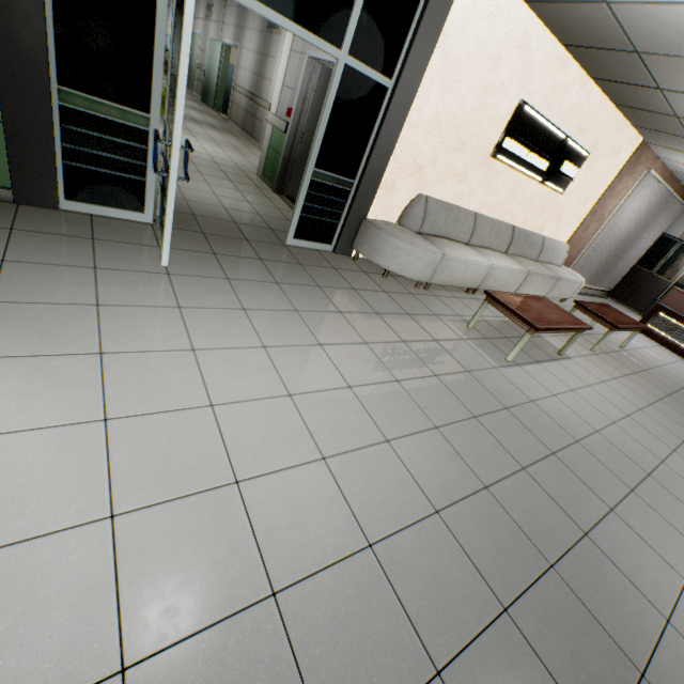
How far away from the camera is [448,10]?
355 centimetres

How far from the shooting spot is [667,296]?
783cm

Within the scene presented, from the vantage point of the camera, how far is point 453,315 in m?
4.58

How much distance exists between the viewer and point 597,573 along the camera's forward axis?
200 cm

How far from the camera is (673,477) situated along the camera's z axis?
3.24m

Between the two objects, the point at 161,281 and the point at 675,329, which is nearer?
the point at 161,281

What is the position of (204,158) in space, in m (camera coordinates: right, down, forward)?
(-2.61, -3.48, 6.50)

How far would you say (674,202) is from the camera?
29.7ft

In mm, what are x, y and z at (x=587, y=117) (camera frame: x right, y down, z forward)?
(4020, -3687, 5605)

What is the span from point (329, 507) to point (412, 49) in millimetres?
4435

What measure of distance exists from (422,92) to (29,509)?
494 cm

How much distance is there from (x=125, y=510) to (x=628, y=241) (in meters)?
12.1

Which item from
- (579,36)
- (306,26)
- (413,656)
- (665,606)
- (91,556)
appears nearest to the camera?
(91,556)

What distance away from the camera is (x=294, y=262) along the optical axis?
13.3 ft

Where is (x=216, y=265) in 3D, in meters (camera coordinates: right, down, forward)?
(-1.21, -0.74, 3.31)

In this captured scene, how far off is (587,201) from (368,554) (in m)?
8.54

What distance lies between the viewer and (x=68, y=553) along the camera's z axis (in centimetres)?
122

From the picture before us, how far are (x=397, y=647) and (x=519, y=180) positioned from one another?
655cm

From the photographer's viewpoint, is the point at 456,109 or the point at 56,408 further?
the point at 456,109

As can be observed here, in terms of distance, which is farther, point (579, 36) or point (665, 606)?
point (579, 36)

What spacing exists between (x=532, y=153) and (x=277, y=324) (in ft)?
17.2

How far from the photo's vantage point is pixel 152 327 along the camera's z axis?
7.54 ft

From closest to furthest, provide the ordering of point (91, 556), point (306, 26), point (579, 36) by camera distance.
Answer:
1. point (91, 556)
2. point (306, 26)
3. point (579, 36)
